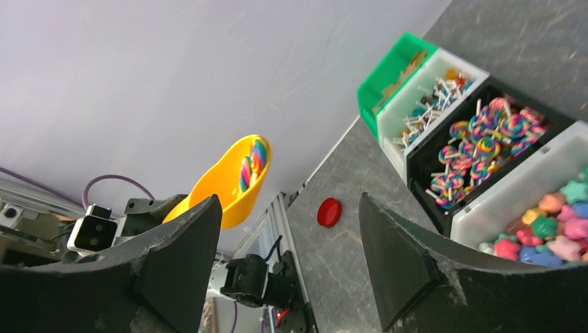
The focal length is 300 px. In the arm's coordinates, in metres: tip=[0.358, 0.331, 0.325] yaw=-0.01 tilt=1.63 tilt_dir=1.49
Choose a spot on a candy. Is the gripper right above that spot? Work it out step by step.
Candy: at (552, 202)
Going straight down, the gripper lands at: (543, 326)
Gap right in the picture ~ 0.071 m
Gap up in the picture ~ 0.094 m
Picture right, in the arm's axes = (cos(yaw), sin(yaw)) = (cos(-0.01), sin(-0.01)) = (1.000, -0.010)
Picture up, in the arm's axes = (-sin(yaw), cos(yaw)) = (0.010, 1.000)
Move = gap right * picture right + gap up * picture up = 0.071 * (1.000, -0.010) + 0.094 * (0.010, 1.000) = (0.072, 0.093) m
New position = tip + move = (0.358, 0.331) + (0.072, 0.093) = (0.430, 0.424) m
Distance to move = sqrt(0.072**2 + 0.093**2) = 0.118 m
Lined up (within 0.02 m)? 0.118 >= 0.02, so no
